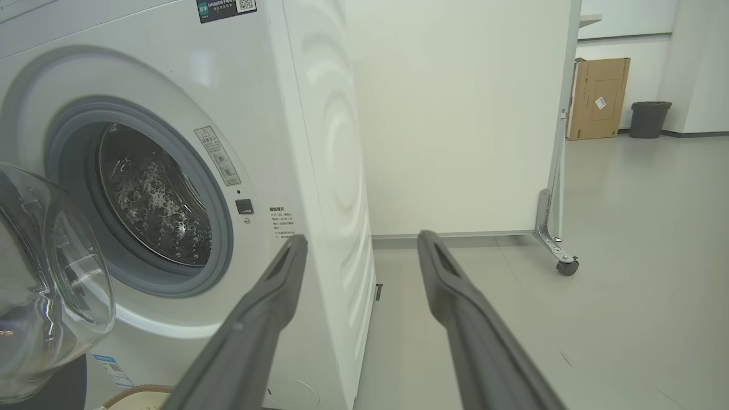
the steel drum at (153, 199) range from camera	552 millimeters
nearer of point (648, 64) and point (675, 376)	Point (675, 376)
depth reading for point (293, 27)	327 millimeters
